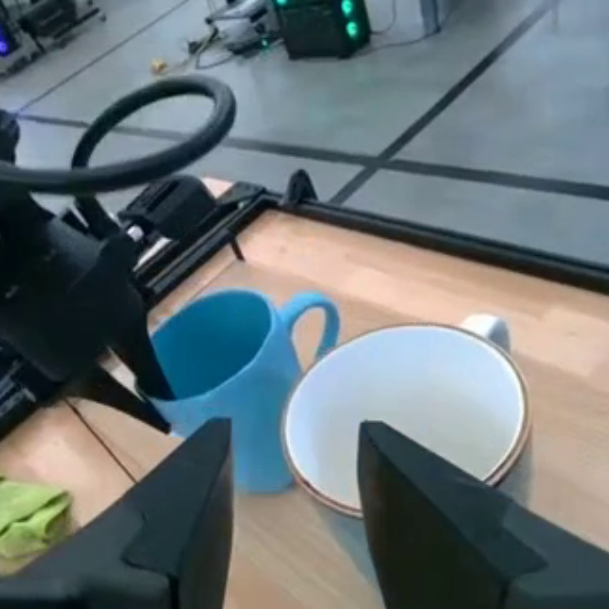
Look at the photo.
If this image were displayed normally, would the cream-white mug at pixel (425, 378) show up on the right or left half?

right

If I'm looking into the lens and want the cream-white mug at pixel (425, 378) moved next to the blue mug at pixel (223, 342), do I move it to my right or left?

right

